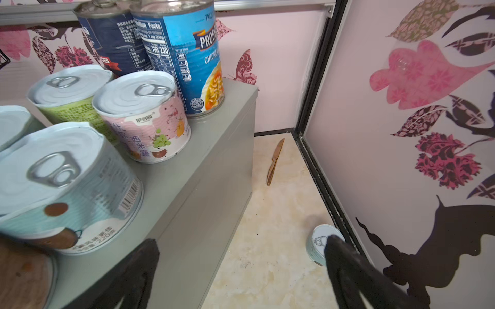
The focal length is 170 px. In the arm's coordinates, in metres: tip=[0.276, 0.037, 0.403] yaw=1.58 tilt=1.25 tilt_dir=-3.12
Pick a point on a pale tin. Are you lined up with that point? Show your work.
Pale tin: pixel (316, 248)
Where the gripper would land if lowered straight down: (245, 308)
Error right in the picture ≈ 0.162 m
Error up in the picture ≈ 0.091 m
Picture right, in the arm's axes = (cos(yaw), sin(yaw)) = (cos(1.58), sin(1.58)) = (-0.009, 1.000)
Picture up, in the arm's axes = (-sin(yaw), cos(yaw)) = (-1.000, -0.009)
Move = error right × picture right + error up × picture up = 0.162 × (-0.009, 1.000) + 0.091 × (-1.000, -0.009) = (-0.092, 0.161) m
Target = tip + move = (0.276, 0.037) + (-0.092, 0.161) = (0.184, 0.198) m
Length of the move = √((-0.092)² + 0.161²) = 0.185 m
Lined up (within 0.02 m)? 0.185 ≥ 0.02, so no
